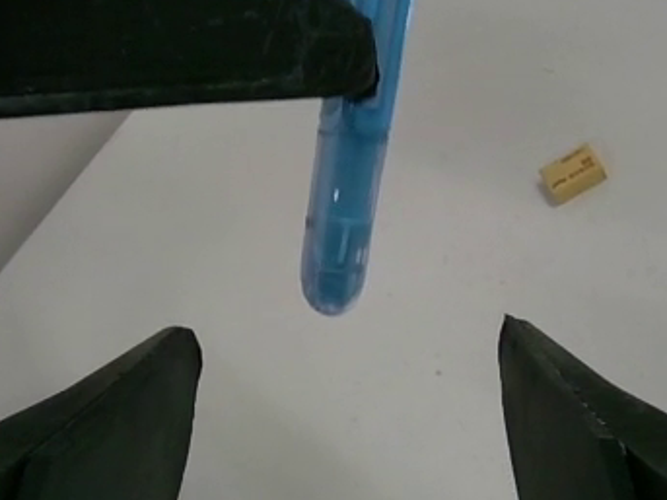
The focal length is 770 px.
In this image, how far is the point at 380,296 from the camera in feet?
1.549

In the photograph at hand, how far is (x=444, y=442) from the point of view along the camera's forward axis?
40.0 centimetres

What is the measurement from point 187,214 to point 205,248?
0.046m

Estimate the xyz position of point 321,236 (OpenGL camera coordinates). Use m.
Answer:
(-0.002, 0.003, -0.148)

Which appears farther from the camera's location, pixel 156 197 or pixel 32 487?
pixel 156 197

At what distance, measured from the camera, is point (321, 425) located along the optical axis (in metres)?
0.446

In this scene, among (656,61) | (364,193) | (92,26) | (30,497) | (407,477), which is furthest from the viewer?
(656,61)

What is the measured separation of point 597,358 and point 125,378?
313 millimetres

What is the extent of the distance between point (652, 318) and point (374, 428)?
15.9cm

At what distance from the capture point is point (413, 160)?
517 mm

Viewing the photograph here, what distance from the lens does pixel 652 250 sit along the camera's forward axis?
0.393m

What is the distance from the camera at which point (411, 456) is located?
0.406 metres

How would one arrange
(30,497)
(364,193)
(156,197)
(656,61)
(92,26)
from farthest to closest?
(156,197) > (656,61) > (364,193) > (92,26) > (30,497)

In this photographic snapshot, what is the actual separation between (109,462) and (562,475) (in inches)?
2.34

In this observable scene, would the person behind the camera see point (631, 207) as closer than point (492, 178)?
Yes

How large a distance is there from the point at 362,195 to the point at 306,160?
43.6 centimetres

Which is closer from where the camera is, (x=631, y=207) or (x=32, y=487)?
(x=32, y=487)

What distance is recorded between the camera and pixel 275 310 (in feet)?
1.685

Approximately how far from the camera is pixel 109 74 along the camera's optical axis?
0.410 feet

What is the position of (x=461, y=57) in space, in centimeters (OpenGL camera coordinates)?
(9.2, 13.8, -54.5)

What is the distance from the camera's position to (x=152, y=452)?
12.0 centimetres

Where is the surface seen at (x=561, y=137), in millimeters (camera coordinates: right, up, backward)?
(139, 69, -461)

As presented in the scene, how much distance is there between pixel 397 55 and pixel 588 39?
402 millimetres
